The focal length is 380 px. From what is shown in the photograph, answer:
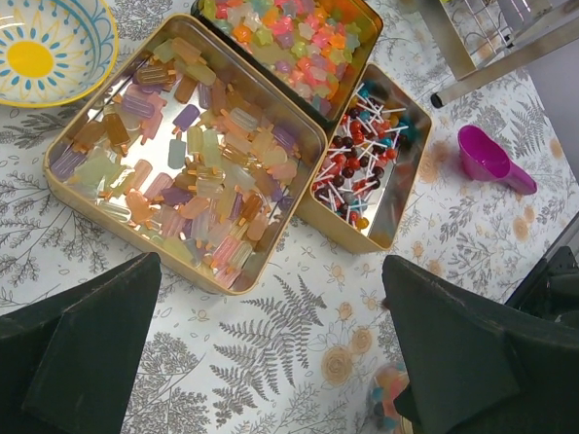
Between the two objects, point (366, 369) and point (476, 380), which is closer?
point (476, 380)

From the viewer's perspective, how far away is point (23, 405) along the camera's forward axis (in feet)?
0.222

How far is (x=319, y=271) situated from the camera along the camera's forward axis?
1.353 ft

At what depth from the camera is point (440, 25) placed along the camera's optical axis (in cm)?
48.9

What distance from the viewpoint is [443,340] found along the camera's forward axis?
0.326 feet

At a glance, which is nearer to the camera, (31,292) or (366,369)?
(31,292)

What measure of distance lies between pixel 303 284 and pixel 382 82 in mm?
255

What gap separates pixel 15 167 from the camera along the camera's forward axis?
0.933ft

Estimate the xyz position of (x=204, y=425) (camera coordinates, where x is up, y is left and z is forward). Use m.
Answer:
(-0.181, 0.074, 0.327)

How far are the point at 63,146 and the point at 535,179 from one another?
71.1 centimetres

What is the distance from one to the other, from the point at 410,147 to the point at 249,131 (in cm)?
22.2

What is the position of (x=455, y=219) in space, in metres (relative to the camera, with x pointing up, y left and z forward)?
(-0.003, -0.233, 0.542)

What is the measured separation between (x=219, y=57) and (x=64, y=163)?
16.5 cm

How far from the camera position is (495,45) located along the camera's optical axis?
670mm

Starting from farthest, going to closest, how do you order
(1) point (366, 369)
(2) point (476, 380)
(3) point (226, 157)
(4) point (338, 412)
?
(1) point (366, 369) → (4) point (338, 412) → (3) point (226, 157) → (2) point (476, 380)

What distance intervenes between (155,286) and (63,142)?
0.640 ft

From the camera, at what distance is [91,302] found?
9.3cm

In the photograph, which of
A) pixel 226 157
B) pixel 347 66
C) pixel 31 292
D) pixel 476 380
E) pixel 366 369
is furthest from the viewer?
pixel 347 66

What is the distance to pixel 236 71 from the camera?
1.165 ft

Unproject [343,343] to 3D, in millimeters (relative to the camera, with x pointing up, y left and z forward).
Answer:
(-136, -57, 412)

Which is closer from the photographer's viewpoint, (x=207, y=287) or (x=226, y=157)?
(x=207, y=287)

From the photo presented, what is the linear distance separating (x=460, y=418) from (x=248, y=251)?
279 mm

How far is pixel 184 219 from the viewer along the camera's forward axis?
1.086 ft
